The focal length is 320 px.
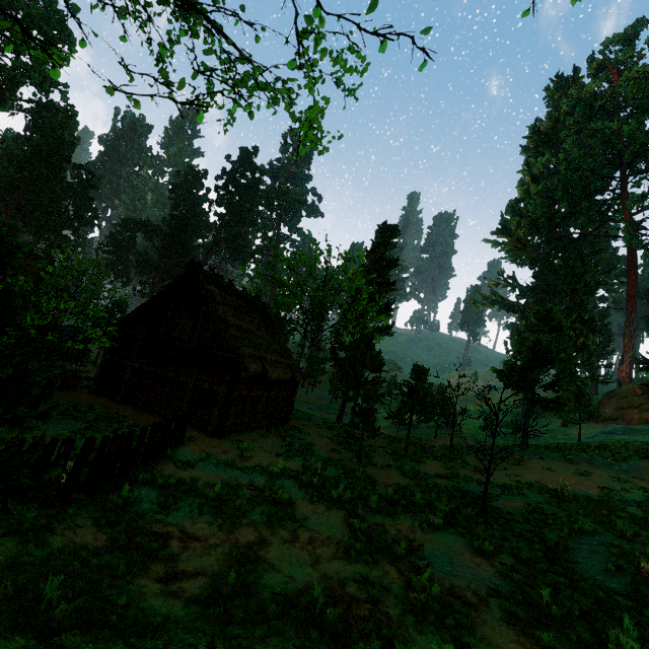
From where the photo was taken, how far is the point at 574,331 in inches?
1751

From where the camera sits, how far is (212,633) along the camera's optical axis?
171 inches

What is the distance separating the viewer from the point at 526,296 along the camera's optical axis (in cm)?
6384

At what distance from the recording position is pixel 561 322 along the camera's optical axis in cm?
2473

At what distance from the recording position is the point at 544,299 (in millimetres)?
52125

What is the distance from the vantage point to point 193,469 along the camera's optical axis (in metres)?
10.4

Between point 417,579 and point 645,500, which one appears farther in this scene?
point 645,500

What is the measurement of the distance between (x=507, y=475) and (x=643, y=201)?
4589 centimetres

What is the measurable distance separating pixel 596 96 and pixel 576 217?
17.7m

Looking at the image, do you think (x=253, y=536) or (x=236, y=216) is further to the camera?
(x=236, y=216)

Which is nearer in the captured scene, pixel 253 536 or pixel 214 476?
pixel 253 536

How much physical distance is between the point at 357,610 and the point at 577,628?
423 centimetres

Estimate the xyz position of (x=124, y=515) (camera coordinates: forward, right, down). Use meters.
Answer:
(6.94, -4.28, 4.09)

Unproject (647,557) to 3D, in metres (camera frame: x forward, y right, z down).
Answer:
(8.09, 8.06, 5.80)

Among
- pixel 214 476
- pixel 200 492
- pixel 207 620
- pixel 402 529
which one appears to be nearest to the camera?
pixel 207 620

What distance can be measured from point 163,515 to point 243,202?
2618 inches

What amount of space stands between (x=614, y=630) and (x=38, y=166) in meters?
74.7

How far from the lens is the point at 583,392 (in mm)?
30766

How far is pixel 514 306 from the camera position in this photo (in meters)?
55.4

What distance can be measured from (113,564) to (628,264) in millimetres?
62363

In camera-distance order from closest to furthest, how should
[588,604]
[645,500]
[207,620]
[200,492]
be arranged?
[207,620] → [588,604] → [200,492] → [645,500]

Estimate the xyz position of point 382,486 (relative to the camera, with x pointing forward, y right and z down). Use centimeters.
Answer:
(1345, 242, 671)

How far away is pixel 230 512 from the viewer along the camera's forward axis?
807 centimetres
